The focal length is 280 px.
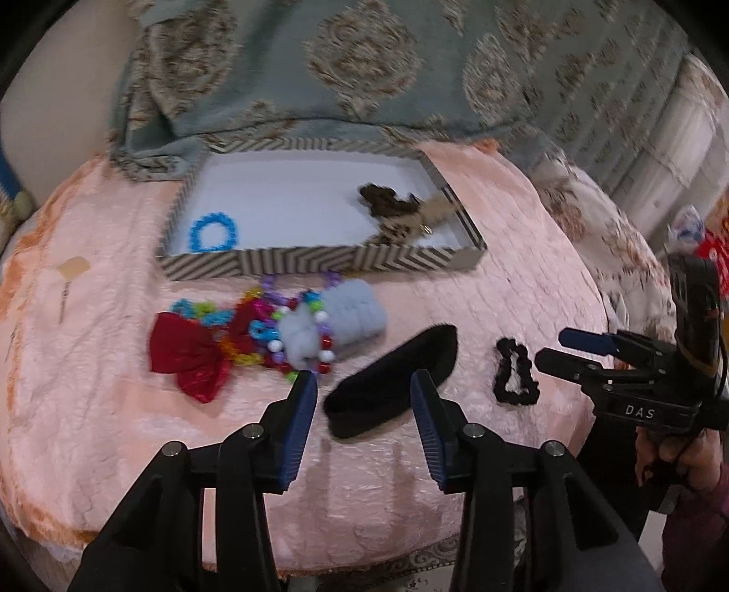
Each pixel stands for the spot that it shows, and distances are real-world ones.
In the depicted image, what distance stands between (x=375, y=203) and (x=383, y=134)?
21.3 cm

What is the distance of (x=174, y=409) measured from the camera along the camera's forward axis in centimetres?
16.7

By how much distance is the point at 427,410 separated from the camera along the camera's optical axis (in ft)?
0.291

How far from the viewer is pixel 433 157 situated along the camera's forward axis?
44.6 cm

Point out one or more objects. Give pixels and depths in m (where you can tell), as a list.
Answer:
- striped box (319, 260): 0.243 m
- black headband (392, 381)
- brown bow (400, 212): 0.309 m
- blue ring (213, 232)
- red bow (189, 358): 0.174 m

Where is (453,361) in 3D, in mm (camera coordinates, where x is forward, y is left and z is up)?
(192, -63, -40)

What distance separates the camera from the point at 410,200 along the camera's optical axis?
341 millimetres

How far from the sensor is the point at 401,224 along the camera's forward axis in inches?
11.02

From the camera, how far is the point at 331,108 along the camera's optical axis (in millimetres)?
385

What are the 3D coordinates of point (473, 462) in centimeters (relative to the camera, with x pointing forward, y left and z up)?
(6.4, -3.0, -4.3)

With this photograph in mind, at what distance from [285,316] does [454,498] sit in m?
0.195

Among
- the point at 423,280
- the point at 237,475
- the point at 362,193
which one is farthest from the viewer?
the point at 362,193

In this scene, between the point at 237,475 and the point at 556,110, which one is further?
the point at 556,110

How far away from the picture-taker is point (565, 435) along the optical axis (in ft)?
0.700

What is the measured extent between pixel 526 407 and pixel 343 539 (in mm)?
195

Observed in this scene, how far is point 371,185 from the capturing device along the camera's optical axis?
0.330 m

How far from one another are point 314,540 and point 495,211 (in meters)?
0.477

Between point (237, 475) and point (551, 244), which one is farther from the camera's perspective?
point (551, 244)
